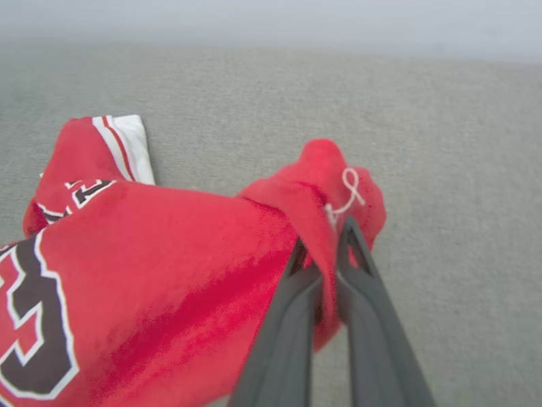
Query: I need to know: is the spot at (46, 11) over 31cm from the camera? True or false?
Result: True.
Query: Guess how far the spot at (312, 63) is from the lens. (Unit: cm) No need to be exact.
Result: Approx. 35cm.
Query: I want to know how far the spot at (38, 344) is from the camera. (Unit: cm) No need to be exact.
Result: Approx. 14cm.
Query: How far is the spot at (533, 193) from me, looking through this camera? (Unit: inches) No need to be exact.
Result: Approx. 9in.
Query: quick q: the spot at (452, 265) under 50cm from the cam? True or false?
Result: True.
